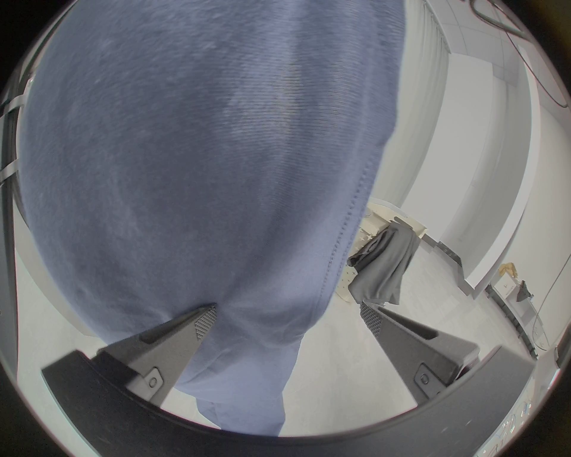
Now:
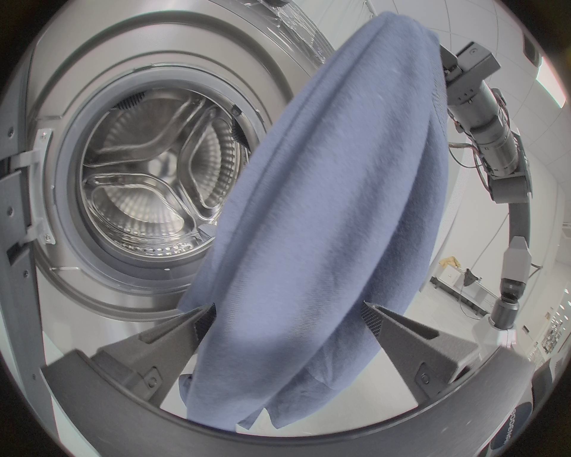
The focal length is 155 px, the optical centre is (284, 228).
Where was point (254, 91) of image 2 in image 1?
out of view
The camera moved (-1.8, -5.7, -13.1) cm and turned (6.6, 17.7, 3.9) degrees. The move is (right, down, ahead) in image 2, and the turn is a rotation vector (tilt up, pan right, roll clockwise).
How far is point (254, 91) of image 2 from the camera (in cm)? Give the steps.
Same point in image 1: out of view, so can't triangulate
Depth by eye ≈ 17.4 cm
